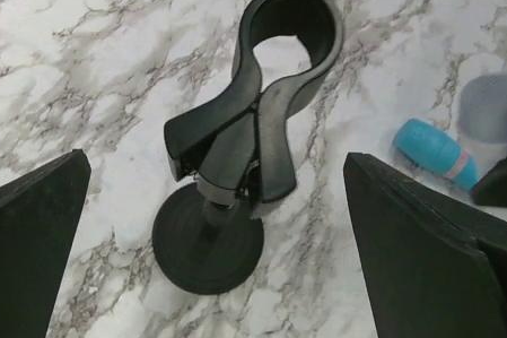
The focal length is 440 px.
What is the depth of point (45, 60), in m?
0.499
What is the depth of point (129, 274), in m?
0.416
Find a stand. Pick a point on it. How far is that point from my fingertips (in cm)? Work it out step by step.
Where the fingertips would meet: at (218, 165), depth ≈ 14.9 cm
Stand: at (230, 140), depth ≈ 16.6 cm
Ahead = object depth - fingertip depth = 16.6 - 14.9 = 1.7 cm
Right of the fingertips ≈ 0.4 cm
Down from the fingertips ≈ -0.7 cm
Total distance = √(ahead² + right² + down²) = √(1.7² + 0.4² + (-0.7)²) = 1.9 cm
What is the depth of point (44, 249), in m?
0.116
